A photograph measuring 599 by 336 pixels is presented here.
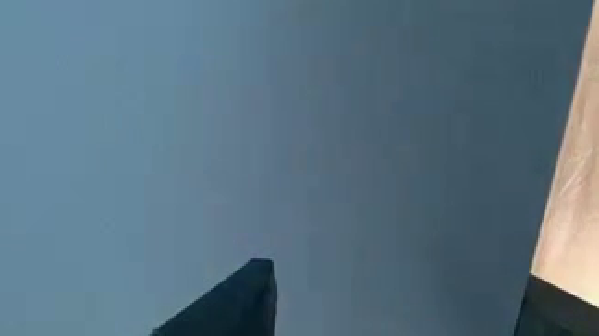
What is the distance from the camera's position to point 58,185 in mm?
236

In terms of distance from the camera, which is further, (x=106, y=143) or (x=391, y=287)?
(x=106, y=143)

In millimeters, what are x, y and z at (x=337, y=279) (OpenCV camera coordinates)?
(12, 35, 185)

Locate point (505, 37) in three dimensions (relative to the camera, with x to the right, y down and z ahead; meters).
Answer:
(0.055, -0.035, 0.158)

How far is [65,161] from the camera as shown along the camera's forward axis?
232mm

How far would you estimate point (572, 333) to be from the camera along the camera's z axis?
0.072m

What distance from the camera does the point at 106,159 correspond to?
22.3cm

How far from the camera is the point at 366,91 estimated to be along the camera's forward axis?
0.173m

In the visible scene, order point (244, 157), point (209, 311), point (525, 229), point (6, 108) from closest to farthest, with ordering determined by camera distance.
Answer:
point (209, 311), point (525, 229), point (244, 157), point (6, 108)

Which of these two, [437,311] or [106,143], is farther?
[106,143]

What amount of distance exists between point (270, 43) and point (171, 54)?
3.8cm

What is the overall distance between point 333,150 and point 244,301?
3.93 inches

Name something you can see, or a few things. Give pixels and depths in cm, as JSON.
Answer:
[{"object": "sheet", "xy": [230, 89], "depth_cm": 19.3}]

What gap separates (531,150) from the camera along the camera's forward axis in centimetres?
16.0

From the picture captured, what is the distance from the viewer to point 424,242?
0.174 m

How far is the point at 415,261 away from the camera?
17.5 cm

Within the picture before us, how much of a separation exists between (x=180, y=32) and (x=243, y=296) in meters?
0.131

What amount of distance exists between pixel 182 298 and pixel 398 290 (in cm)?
8.5
